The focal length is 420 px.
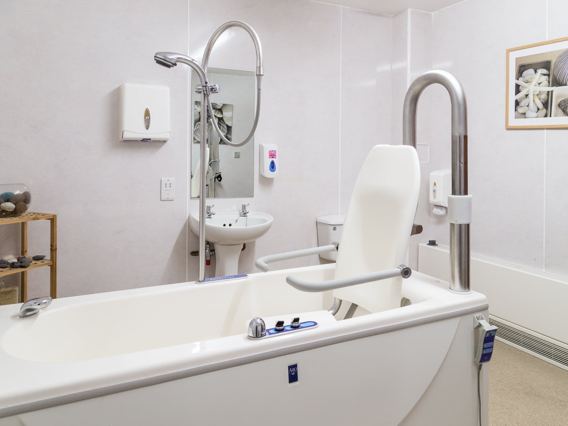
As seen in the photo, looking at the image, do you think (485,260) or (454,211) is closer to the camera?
(454,211)

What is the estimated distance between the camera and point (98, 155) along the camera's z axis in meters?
2.67

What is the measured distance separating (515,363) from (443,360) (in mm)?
1410

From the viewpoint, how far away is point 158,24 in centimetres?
277

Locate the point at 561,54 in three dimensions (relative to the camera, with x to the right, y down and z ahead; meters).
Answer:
(1.75, -1.00, 2.60)

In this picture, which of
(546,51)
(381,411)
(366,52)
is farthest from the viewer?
(366,52)

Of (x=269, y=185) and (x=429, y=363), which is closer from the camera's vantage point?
(x=429, y=363)

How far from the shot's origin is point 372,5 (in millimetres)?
3387

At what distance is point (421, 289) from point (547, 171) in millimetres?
1654

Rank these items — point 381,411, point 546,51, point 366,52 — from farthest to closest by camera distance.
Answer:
point 366,52 → point 546,51 → point 381,411

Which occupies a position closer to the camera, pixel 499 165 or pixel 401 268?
pixel 401 268

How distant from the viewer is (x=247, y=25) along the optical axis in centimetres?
183

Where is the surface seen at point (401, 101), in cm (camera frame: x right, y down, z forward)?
(100, -95, 355)

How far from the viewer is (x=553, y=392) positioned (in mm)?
2229

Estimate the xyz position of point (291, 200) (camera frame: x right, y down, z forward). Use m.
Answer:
(0.06, -0.10, 3.31)

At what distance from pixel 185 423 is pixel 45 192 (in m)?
1.96

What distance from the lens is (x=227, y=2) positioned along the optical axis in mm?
2970

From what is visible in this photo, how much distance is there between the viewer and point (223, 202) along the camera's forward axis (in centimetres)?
307

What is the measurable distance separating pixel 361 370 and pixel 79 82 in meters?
2.34

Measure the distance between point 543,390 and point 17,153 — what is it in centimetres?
325

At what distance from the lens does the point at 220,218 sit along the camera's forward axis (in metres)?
2.90

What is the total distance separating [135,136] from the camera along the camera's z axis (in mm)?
2640

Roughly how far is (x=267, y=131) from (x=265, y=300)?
159 cm
